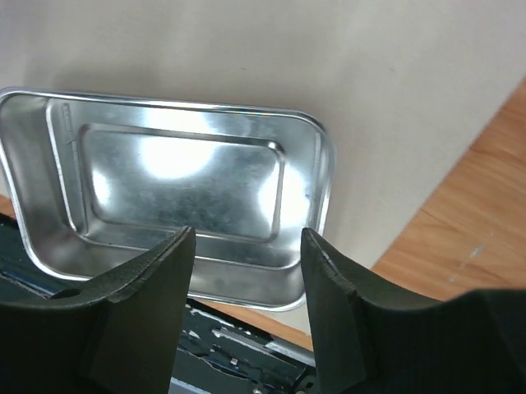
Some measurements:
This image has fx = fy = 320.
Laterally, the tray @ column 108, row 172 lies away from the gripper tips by 5 in to the left.
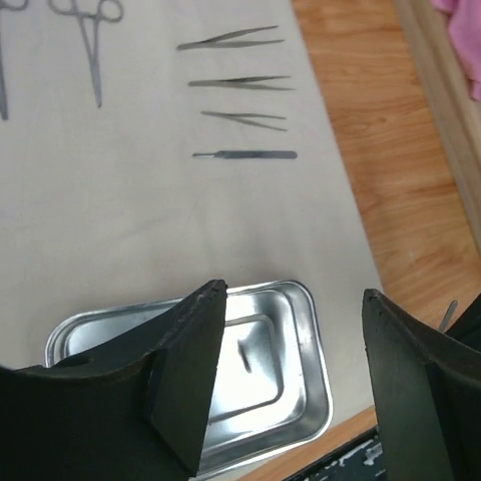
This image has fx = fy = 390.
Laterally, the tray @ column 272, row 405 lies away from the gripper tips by 1 in to the left.
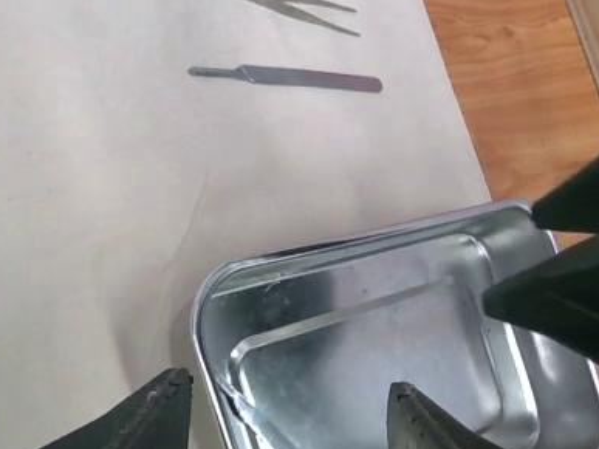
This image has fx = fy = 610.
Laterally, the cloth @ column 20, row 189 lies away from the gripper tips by 4 in to the left.
